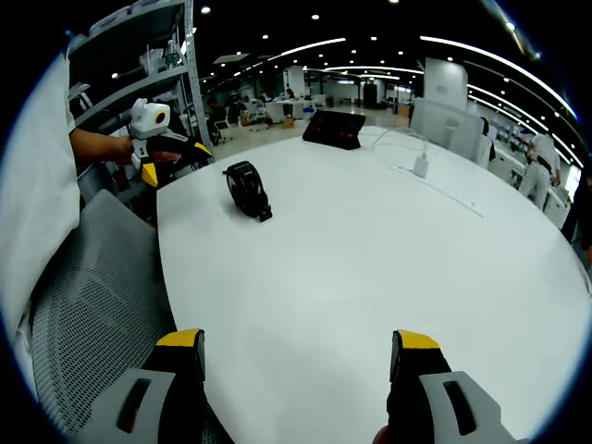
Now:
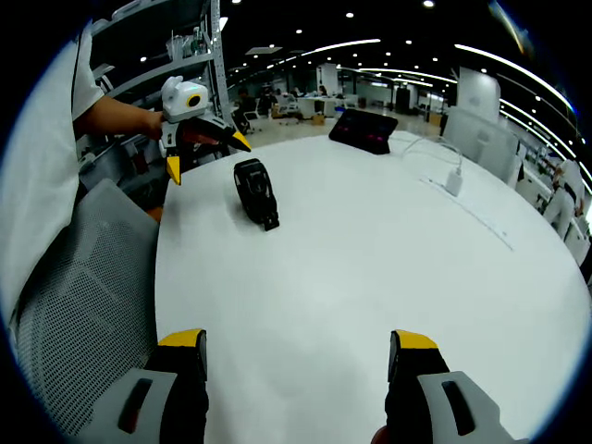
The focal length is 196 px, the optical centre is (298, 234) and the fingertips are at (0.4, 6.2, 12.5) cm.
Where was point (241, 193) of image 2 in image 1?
[235, 192]
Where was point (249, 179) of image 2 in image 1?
[243, 179]
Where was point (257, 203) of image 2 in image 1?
[250, 199]
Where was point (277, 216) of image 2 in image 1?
[269, 208]
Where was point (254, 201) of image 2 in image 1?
[248, 198]
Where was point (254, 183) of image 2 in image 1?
[248, 181]
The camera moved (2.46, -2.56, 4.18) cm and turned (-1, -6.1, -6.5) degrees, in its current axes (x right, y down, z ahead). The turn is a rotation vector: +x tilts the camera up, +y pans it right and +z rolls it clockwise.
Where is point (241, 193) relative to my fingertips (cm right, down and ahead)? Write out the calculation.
Match in image 1: (235, 192)
Lens distortion: small
Corrected for the turn = (235, 192) rotated by (1, 6.1, 6.5) degrees = (262, 184)
Disparity in x = 262 - 241 = 21 px
Pixels from centre = 262 - 298 = -36 px
Depth = (focal length × move right - pixels from centre × move ahead) / disparity = (196 × 2.46 - (-36) × 4.18) / 21 = (482.16 - (-150.48)) / 21 = 632.64 / 21 = 30.1 cm
Right of the camera ≈ -9.0 cm
Down from the camera ≈ -6.5 cm
From the fingertips = (right, down, depth) - fingertips = (-9.0, -6.5, 30.1) - (0.4, 6.2, 12.5) = (-9.4, -12.7, 17.6) cm
Would the fingertips close on that exact spot? no
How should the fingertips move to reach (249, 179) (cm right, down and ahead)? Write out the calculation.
Match in image 1: (243, 179)
Lens distortion: small
Corrected for the turn = (243, 179) rotated by (1, 6.1, 6.5) degrees = (271, 172)
Disparity in x = 271 - 249 = 22 px
Pixels from centre = 271 - 298 = -27 px
Depth = (focal length × move right - pixels from centre × move ahead) / disparity = (196 × 2.46 - (-27) × 4.18) / 22 = (482.16 - (-112.86)) / 22 = 595.02 / 22 = 27.0 cm
Right of the camera ≈ -7.1 cm
Down from the camera ≈ -7.9 cm
From the fingertips = (right, down, depth) - fingertips = (-7.1, -7.9, 27.0) - (0.4, 6.2, 12.5) = (-7.5, -14.1, 14.5) cm
Would the fingertips close on that exact spot? no
